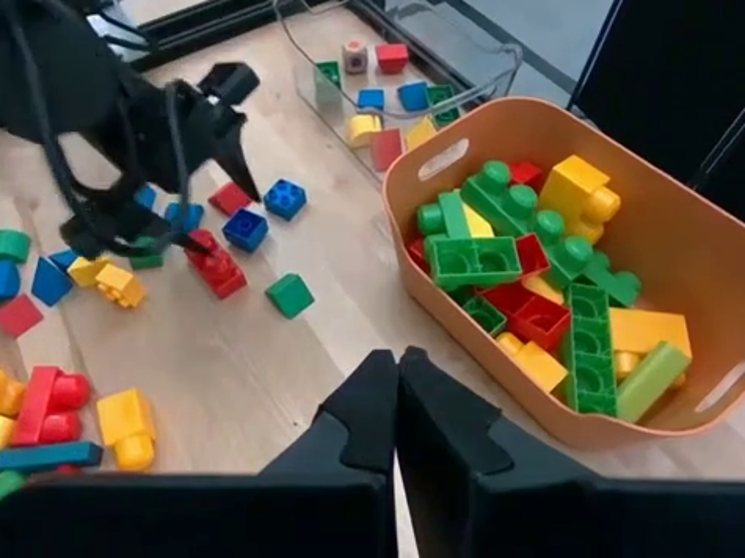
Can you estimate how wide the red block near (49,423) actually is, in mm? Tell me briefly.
A gripper closing on the red block near (49,423) needs an opening of about 43 millimeters.
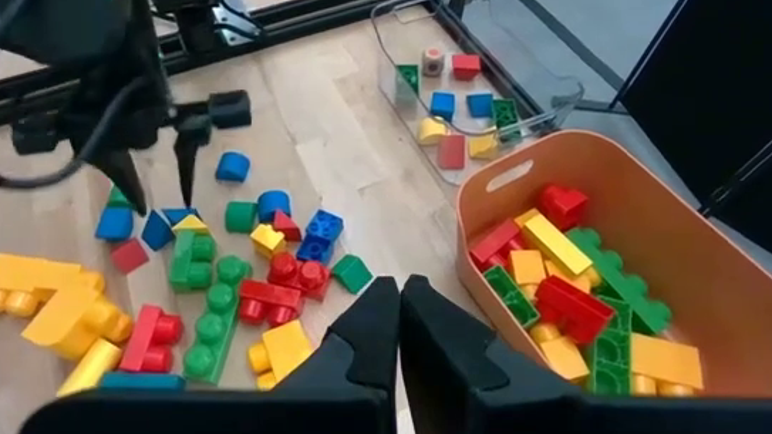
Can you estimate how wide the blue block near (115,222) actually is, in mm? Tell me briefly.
A gripper closing on the blue block near (115,222) needs an opening of about 39 millimeters.
